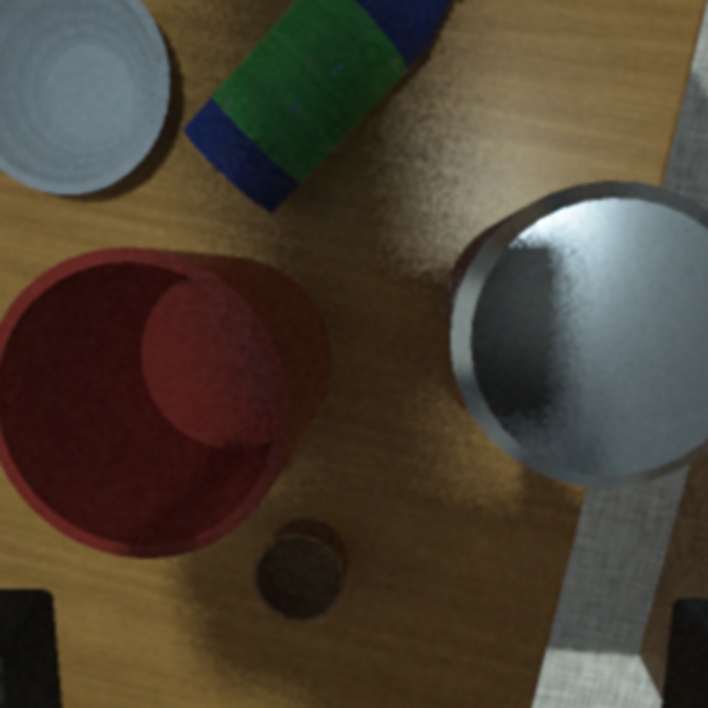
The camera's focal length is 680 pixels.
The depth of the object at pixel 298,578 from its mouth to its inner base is 14 millimeters.
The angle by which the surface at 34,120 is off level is 41°.
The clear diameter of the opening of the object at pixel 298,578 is 34 millimeters.
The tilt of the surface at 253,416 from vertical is 90°.
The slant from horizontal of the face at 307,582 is 0°.
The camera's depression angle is 79°.
